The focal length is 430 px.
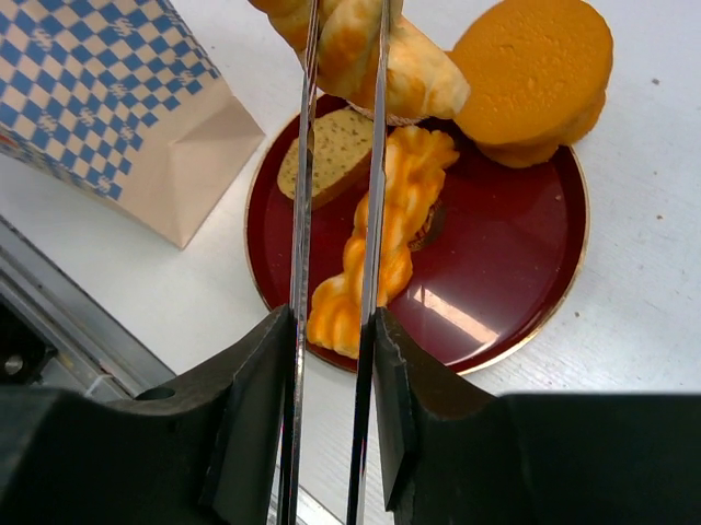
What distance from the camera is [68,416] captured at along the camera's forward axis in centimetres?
3.3

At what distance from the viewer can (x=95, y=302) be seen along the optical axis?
1.491ft

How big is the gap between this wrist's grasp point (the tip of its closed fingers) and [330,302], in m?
0.23

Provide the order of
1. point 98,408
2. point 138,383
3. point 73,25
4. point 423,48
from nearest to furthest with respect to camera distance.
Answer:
point 98,408 → point 423,48 → point 73,25 → point 138,383

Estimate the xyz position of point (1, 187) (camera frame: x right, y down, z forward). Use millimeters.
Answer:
(-426, -99, 517)

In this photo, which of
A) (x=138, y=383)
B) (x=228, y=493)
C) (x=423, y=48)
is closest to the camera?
(x=228, y=493)

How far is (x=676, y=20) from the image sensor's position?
0.41 metres

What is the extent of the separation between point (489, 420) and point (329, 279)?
13.70 inches

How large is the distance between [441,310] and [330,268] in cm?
10.9

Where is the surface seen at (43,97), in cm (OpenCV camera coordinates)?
(-19.8, -11.0, 27.2)

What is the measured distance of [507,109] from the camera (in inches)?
12.52

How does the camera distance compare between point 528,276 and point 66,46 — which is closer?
point 66,46

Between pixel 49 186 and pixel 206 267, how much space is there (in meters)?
0.24

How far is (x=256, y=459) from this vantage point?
0.08 meters

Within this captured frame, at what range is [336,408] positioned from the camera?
373mm

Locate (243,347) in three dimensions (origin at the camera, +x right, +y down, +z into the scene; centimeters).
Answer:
(-2.6, 1.9, 10.3)

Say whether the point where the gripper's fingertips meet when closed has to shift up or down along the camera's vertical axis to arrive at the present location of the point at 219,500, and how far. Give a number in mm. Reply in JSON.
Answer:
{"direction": "down", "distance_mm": 19}

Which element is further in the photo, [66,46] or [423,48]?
[66,46]

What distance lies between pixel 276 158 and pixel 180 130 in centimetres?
9.2

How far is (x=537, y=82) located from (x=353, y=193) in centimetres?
18.3

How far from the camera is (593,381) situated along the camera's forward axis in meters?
0.34

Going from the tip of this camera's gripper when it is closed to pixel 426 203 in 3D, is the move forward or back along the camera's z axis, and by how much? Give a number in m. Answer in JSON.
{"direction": "forward", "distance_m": 0.227}

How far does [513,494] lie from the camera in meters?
0.03

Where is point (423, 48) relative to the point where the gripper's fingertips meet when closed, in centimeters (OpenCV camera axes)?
(3.2, -9.4, 0.1)

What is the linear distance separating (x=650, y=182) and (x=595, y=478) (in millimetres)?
428

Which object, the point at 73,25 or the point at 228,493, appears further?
the point at 73,25

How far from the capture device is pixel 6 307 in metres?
0.46
